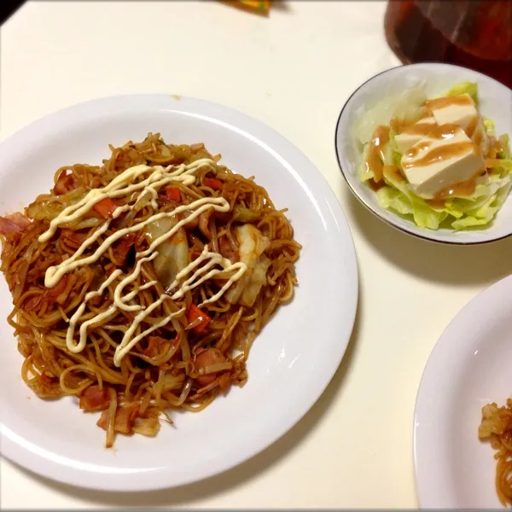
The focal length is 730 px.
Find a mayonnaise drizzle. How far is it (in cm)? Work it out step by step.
Location: (141, 258)
Opposite edges: (71, 350), (204, 159)
Size in the image = sqrt((204 - 71)^2 + (350 - 159)^2) = 233 px
Actual size ≈ 14.3 cm
Distance from the camera = focal length * actual size / size in the image = 730 * 14.3 / 233 = 44.8 cm
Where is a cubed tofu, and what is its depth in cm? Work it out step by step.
Location: (441, 160)
Opposite edges: (407, 179), (473, 143)
Size in the image = sqrt((473 - 407)^2 + (179 - 143)^2) = 75 px
Actual size ≈ 4.9 cm
Distance from the camera = focal length * actual size / size in the image = 730 * 4.9 / 75 = 47.7 cm
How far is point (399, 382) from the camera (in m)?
0.451
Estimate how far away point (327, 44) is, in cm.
60.0
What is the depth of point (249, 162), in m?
0.507
